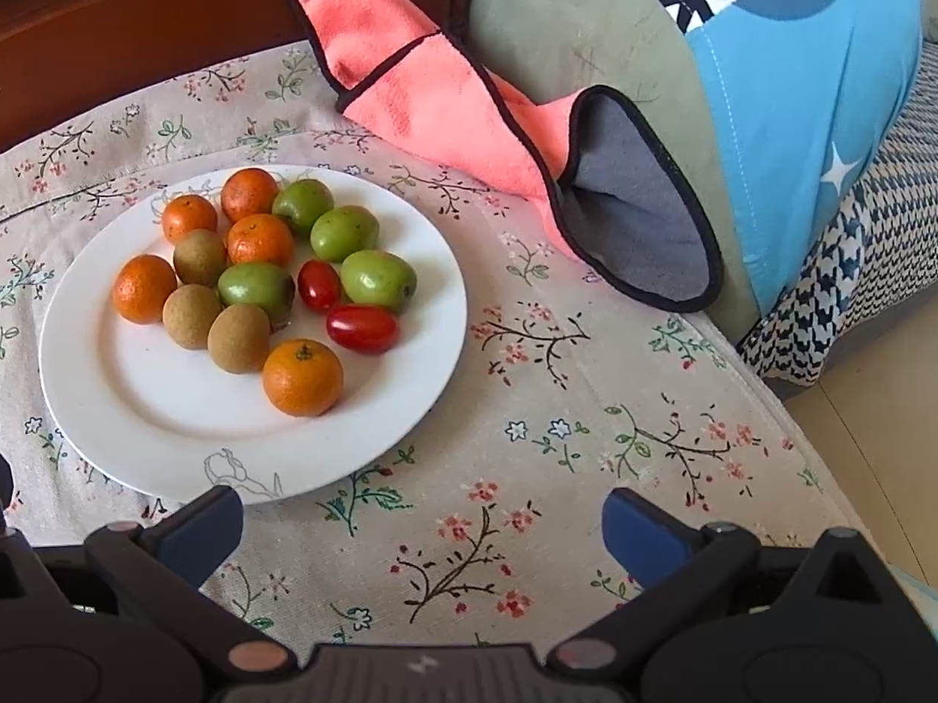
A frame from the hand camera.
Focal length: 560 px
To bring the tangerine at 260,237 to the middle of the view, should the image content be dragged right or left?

right

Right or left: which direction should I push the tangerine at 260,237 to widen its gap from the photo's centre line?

left

